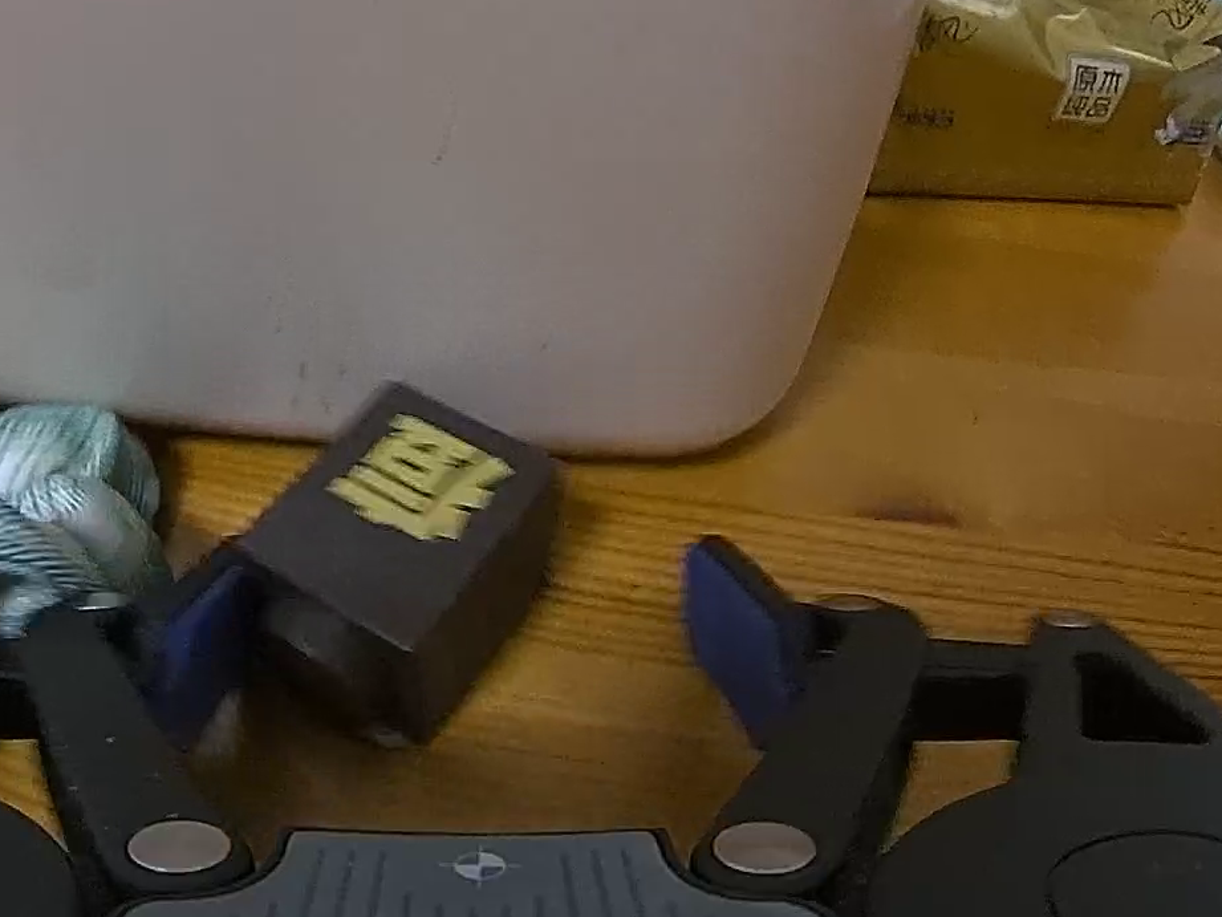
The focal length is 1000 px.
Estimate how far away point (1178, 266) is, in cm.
23.4
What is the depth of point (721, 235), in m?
0.136
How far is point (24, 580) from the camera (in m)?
0.113
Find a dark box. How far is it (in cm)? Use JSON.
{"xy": [415, 579], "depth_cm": 13.1}
